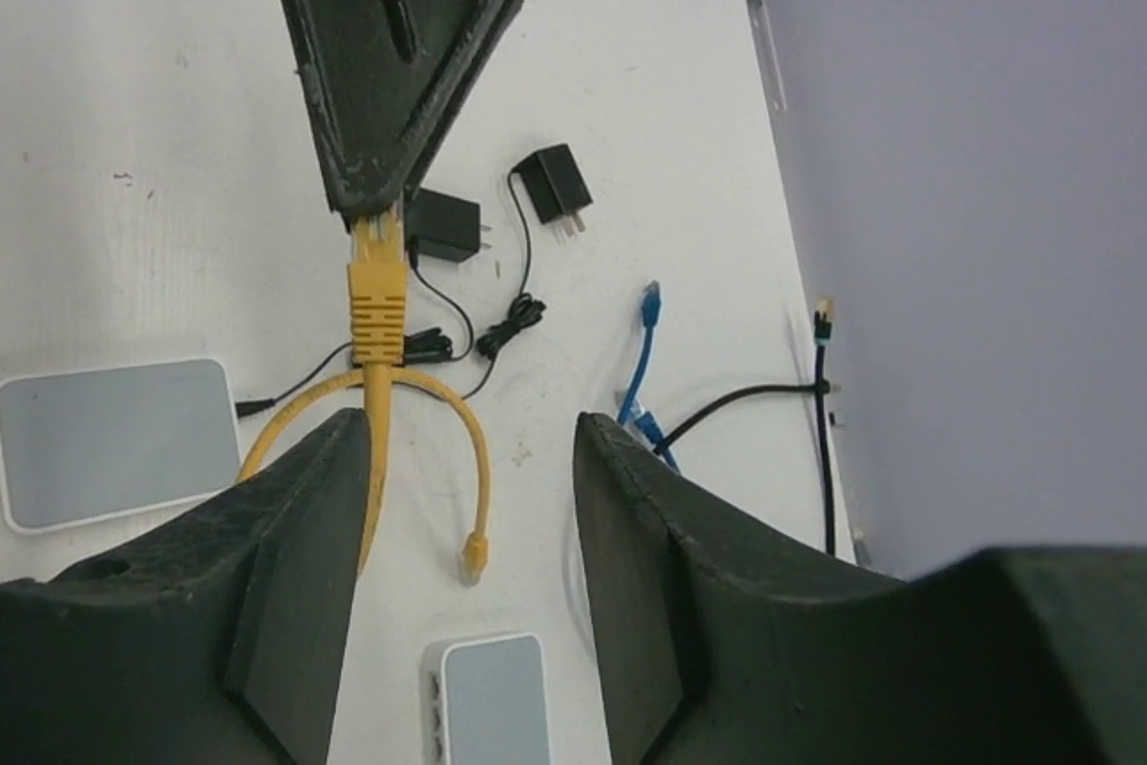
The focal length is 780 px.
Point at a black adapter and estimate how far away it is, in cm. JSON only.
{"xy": [545, 170], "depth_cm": 54.6}
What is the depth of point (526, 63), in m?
0.598
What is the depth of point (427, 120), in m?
0.167
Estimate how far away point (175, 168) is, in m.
0.423
